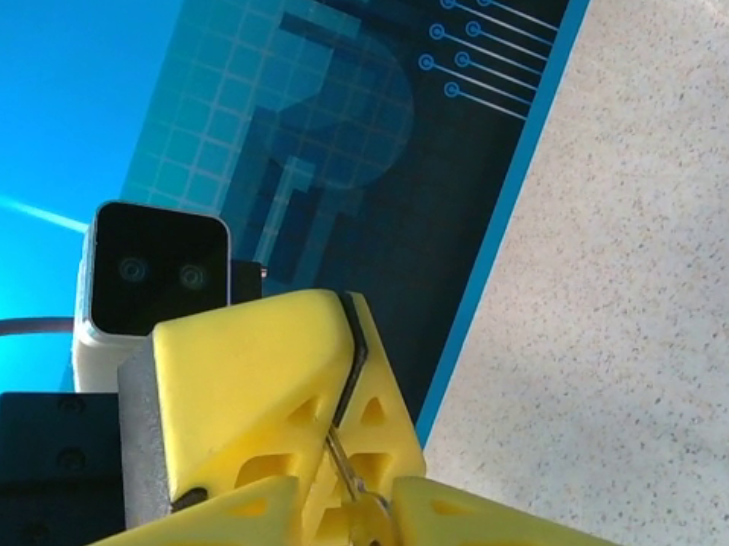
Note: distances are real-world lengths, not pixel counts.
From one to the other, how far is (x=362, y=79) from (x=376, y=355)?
2.072 ft

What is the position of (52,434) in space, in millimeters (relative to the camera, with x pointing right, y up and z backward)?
(-75, -39, -139)

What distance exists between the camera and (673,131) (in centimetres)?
41.7

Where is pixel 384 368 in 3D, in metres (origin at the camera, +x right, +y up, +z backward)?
(0.003, -0.016, -0.100)

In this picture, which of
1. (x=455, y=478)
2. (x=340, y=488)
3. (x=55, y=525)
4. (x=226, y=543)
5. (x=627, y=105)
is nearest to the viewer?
(x=226, y=543)

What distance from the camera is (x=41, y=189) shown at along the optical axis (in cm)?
63.6

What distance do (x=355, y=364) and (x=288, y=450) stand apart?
0.060 feet

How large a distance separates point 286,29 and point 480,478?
0.510 metres

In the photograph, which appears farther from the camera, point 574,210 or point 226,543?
point 574,210

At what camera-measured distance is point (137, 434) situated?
10.9 centimetres

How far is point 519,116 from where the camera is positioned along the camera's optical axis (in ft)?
2.354

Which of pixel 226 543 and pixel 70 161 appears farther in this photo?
pixel 70 161

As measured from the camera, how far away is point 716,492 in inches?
11.24

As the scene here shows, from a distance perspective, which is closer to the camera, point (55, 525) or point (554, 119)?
point (55, 525)

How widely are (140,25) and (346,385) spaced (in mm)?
661

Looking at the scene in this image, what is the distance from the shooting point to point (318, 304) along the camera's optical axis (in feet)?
0.327

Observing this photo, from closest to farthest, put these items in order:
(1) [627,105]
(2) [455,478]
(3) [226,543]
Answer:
(3) [226,543]
(1) [627,105]
(2) [455,478]

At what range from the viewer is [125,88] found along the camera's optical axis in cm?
64.3

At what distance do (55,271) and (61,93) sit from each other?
0.638 ft

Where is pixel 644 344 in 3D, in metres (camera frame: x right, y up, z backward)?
(0.171, -0.044, -0.370)

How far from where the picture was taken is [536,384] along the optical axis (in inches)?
18.67

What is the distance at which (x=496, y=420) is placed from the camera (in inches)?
20.32

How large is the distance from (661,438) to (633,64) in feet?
1.048
